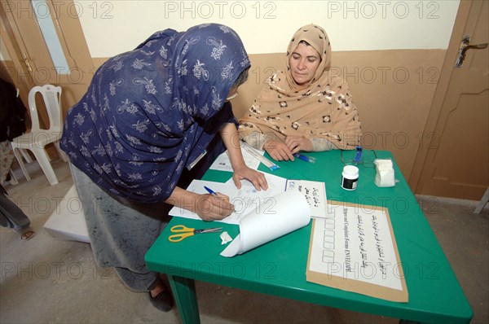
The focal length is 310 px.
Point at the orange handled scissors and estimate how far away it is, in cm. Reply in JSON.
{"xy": [188, 232], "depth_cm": 98.6}
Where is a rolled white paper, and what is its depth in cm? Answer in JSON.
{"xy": [270, 222], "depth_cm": 91.2}
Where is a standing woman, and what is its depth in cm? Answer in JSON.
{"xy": [154, 143], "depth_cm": 104.6}
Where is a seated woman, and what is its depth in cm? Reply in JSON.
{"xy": [302, 104], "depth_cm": 172.1}
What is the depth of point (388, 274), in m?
0.83
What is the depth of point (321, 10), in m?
1.92
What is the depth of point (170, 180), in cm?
113.0
